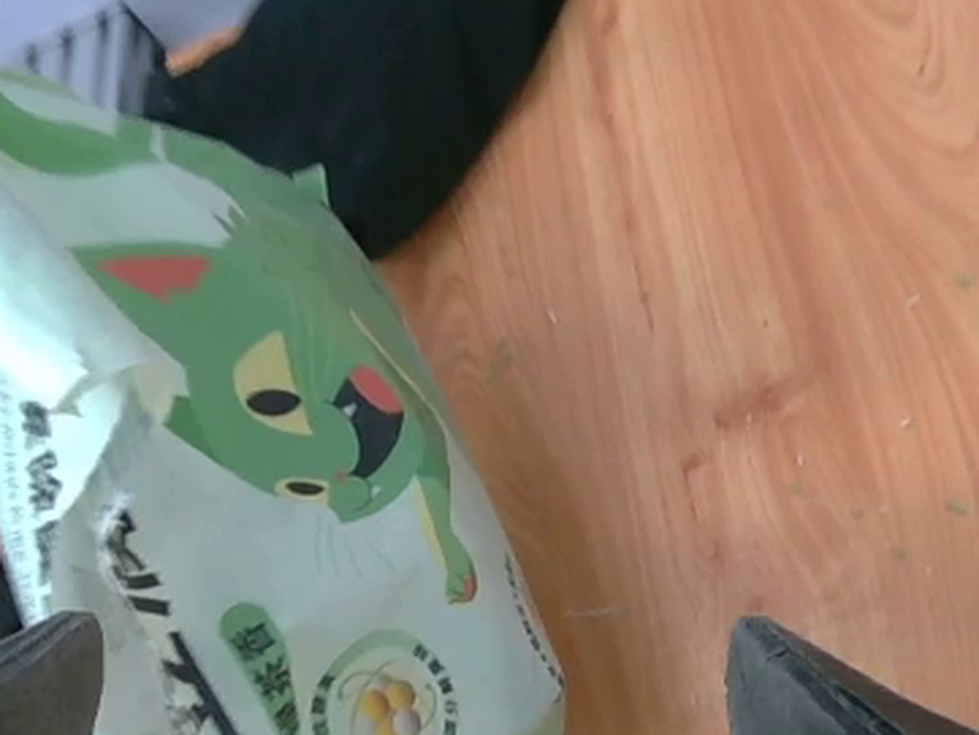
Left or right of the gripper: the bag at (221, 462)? Left
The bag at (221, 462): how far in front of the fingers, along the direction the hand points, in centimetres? 7.9cm
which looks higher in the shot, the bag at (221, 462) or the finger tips The bag at (221, 462)
